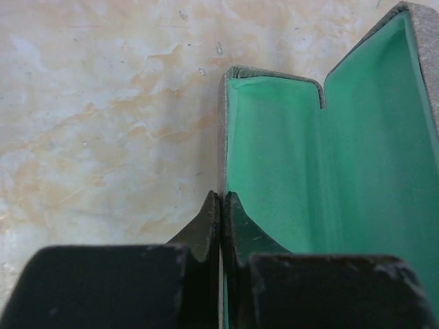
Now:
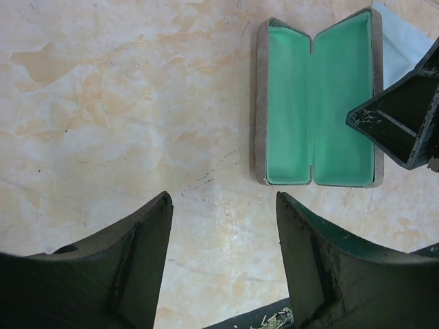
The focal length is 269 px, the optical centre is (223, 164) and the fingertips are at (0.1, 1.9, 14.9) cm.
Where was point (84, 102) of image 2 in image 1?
[16, 198]
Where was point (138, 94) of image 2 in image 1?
[87, 180]
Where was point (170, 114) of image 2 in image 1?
[129, 199]
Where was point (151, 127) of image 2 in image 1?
[104, 218]
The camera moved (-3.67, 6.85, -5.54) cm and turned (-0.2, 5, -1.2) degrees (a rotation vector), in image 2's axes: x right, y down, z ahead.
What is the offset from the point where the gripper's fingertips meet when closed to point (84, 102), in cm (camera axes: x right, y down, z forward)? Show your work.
Match in image 1: (16, 198)
Lens distortion: small
Without the rotation = (16, 198) rotated by (0.2, -5, 1.2) degrees = (-25, 195)
Disparity in x = -25 - 84 = -109 px
Pixels from centre = -25 - 223 = -248 px
Depth = (focal length * move right - pixels from centre * move ahead) / disparity = (269 * (-3.67) - (-248) * (-5.54)) / (-109) = (-987.23 - 1373.92) / (-109) = -2361.15 / (-109) = 21.7 cm
Right of the camera = (x - centre x) * depth / focal length = (84 - 223) * 21.7 / 269 = -11.2 cm
Down from the camera = (y - centre y) * depth / focal length = (102 - 164) * 21.7 / 269 = -5.0 cm
Offset = (right, down, depth) - fingertips = (-11.2, -5.0, 21.7) - (0.1, 1.9, 14.9) = (-11.3, -6.9, 6.8) cm
Would closing now pinch that exact spot? no
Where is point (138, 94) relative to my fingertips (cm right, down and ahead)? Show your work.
Match in image 1: (87, 180)
Lens distortion: small
Without the rotation = (87, 180) rotated by (0.2, -5, 1.2) degrees = (56, 177)
Disparity in y = 177 - 94 = 83 px
Pixels from centre = 177 - 164 = 13 px
Depth = (focal length * move down - pixels from centre * move ahead) / disparity = (269 * 6.85 - 13 * (-5.54)) / 83 = (1842.65 - (-72.02)) / 83 = 1914.67 / 83 = 23.1 cm
Right of the camera = (x - centre x) * depth / focal length = (138 - 223) * 23.1 / 269 = -7.3 cm
Down from the camera = (y - centre y) * depth / focal length = (94 - 164) * 23.1 / 269 = -6.0 cm
Offset = (right, down, depth) - fingertips = (-7.3, -6.0, 23.1) - (0.1, 1.9, 14.9) = (-7.4, -7.9, 8.2) cm
Would closing now pinch that exact spot? no
